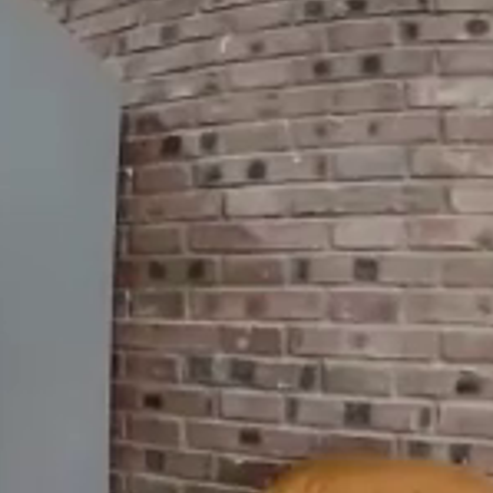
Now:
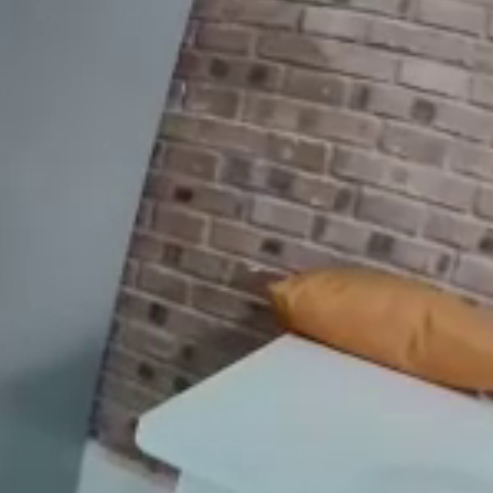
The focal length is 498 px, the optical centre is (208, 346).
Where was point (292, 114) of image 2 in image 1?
[238, 302]
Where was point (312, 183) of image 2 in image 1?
[274, 367]
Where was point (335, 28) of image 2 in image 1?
[259, 206]
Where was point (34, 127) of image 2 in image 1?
out of view
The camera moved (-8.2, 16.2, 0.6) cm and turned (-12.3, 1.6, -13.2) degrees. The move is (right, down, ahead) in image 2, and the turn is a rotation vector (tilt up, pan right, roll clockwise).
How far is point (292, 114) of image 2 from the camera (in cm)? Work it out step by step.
In image 1: (238, 302)
Lens distortion: too large to triangulate
Estimated depth: about 82.6 cm
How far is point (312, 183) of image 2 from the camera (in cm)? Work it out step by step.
In image 1: (274, 367)
Lens distortion: too large to triangulate
Estimated depth: about 83.6 cm
